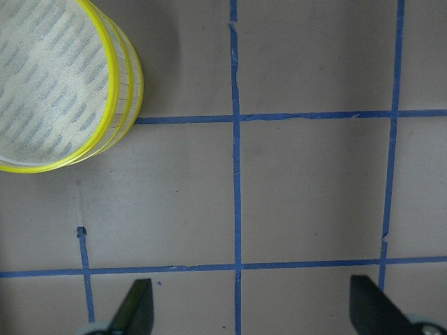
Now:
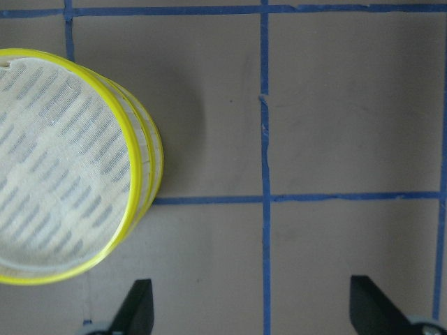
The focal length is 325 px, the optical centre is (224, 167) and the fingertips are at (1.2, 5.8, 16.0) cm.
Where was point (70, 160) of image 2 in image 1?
[58, 71]
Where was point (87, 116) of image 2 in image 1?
[72, 31]
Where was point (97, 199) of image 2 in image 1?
[83, 106]
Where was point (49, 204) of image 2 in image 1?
[41, 111]
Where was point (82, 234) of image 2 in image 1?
[71, 137]
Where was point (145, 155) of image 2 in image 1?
[123, 66]
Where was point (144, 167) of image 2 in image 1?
[122, 77]
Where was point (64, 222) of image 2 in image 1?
[55, 126]
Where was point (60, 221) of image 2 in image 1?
[51, 125]
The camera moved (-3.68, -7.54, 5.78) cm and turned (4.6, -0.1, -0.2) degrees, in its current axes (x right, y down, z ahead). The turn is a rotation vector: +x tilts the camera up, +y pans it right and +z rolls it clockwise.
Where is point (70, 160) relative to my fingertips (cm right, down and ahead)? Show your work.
Same point in image 1: (58, 71)
Lens distortion: small
Corrected for the turn = (58, 71) rotated by (-4.6, 0.1, 0.2) degrees = (62, 98)
Parallax in y = 98 − 160 = -62 px
Pixels from centre = 98 − 167 = -69 px
Depth = (focal length × move down − pixels from centre × move ahead) / parallax = (325 × (-7.54) − (-69) × 5.78) / (-62) = (-2450.5 − (-398.82)) / (-62) = -2051.68 / (-62) = 33.1 cm
Right of the camera = (x − centre x) × depth / focal length = (70 − 224) × 33.1 / 325 = -15.7 cm
Down from the camera = (y − centre y) × depth / focal length = (160 − 167) × 33.1 / 325 = -0.7 cm
Offset = (right, down, depth) − fingertips = (-15.7, -0.7, 33.1) − (1.2, 5.8, 16.0) = (-16.9, -6.5, 17.1) cm
Would closing now pinch that exact spot? no
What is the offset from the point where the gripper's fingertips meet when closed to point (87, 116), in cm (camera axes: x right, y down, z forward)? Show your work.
Same point in image 1: (72, 31)
Lens distortion: small
Corrected for the turn = (72, 31) rotated by (-4.6, 0.1, 0.2) degrees = (78, 60)
Parallax in y = 60 − 116 = -56 px
Pixels from centre = 60 − 167 = -107 px
Depth = (focal length × move down − pixels from centre × move ahead) / parallax = (325 × (-7.54) − (-107) × 5.78) / (-56) = (-2450.5 − (-618.46)) / (-56) = -1832.04 / (-56) = 32.7 cm
Right of the camera = (x − centre x) × depth / focal length = (87 − 224) × 32.7 / 325 = -13.8 cm
Down from the camera = (y − centre y) × depth / focal length = (116 − 167) × 32.7 / 325 = -5.1 cm
Offset = (right, down, depth) − fingertips = (-13.8, -5.1, 32.7) − (1.2, 5.8, 16.0) = (-15.0, -10.9, 16.7) cm
Would closing now pinch that exact spot? no
